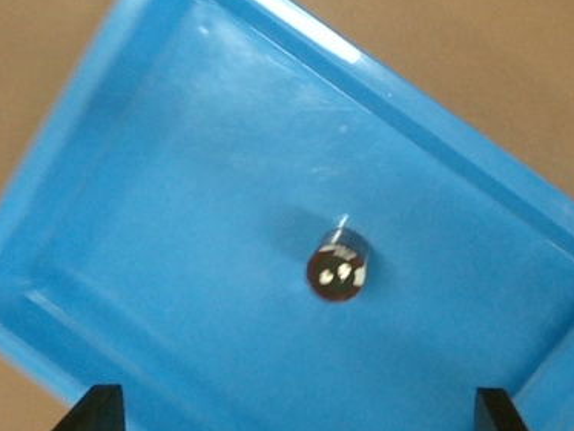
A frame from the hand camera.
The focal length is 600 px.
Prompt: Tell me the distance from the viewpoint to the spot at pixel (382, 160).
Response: Approx. 0.333 meters

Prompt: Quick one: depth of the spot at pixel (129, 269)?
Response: Approx. 0.373 meters

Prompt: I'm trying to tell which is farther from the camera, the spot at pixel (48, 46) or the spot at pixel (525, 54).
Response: The spot at pixel (48, 46)

